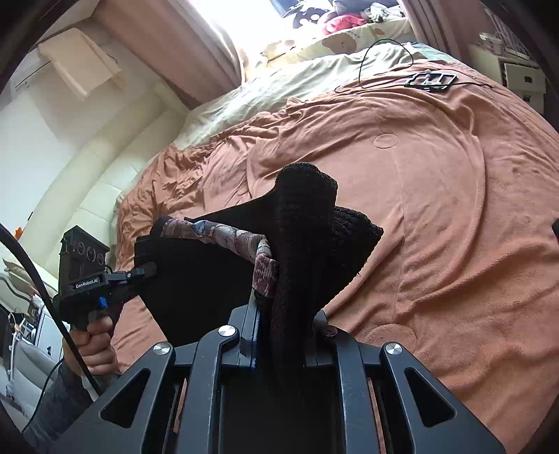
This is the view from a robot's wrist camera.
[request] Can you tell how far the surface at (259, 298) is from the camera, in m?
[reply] Maybe 0.097 meters.
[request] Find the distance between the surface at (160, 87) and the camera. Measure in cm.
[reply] Approximately 127.6 centimeters.
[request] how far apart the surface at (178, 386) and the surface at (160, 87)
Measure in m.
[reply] Close to 1.952 meters.
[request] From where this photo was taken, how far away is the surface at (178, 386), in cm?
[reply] It's 6.3 centimeters away.
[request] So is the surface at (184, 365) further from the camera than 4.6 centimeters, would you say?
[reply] Yes.
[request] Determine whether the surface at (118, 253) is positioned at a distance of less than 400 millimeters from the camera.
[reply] No.
